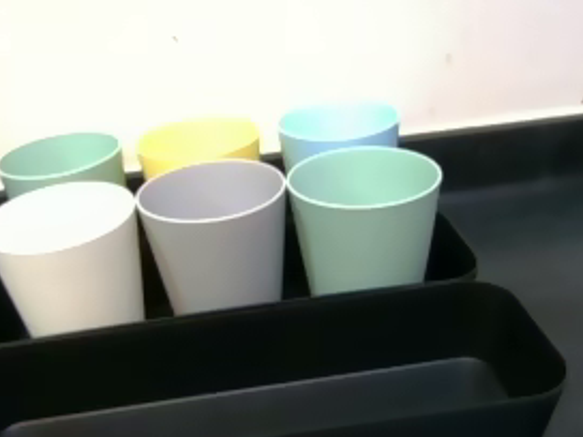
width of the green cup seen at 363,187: 6.8 cm
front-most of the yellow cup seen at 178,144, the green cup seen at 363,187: the green cup
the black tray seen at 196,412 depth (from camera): 34.2 cm
